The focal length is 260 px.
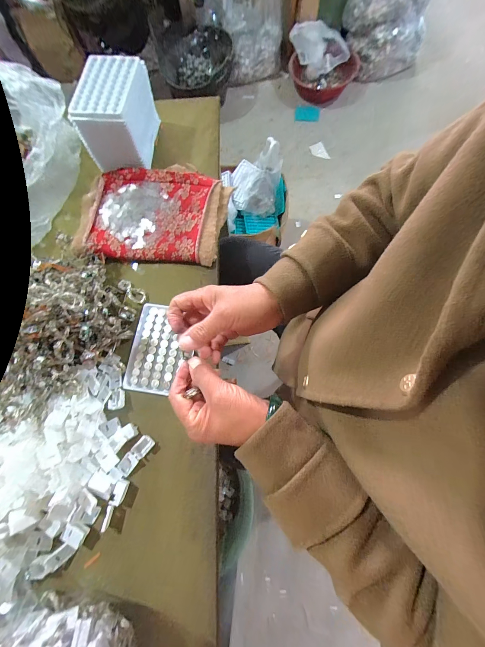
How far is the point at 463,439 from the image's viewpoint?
154mm

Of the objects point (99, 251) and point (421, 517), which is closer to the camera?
point (421, 517)

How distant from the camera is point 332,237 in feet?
0.908

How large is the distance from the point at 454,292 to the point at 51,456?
0.418 m

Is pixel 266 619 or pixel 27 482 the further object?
pixel 266 619

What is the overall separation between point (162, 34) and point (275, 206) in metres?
1.184

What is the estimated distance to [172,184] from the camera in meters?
0.435

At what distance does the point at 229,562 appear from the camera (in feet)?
2.472

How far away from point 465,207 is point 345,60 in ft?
5.769

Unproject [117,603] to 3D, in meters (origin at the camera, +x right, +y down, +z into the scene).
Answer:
(-0.146, 0.328, 0.302)

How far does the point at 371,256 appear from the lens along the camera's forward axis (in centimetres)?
29.0

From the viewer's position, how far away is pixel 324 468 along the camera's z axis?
23.2cm

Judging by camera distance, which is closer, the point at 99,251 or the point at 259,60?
the point at 99,251

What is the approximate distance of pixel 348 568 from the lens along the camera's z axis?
208 mm

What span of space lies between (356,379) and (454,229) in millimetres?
123

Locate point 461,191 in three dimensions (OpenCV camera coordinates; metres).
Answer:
(0.136, -0.082, 0.160)

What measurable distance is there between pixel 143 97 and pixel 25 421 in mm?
518

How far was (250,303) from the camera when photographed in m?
0.265

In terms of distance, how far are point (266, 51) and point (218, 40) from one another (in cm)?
28.3

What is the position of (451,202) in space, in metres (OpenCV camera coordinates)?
(0.133, -0.077, 0.164)

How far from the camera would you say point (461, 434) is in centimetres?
15.5

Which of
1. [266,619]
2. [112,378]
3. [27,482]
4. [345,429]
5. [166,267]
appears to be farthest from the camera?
[266,619]

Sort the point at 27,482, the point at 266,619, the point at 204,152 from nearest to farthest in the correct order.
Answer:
the point at 27,482
the point at 204,152
the point at 266,619
